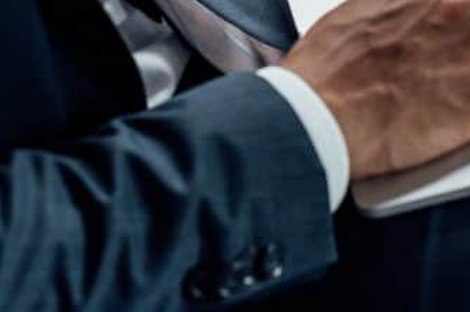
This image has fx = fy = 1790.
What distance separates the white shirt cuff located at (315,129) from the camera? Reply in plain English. Around 94.9 centimetres.
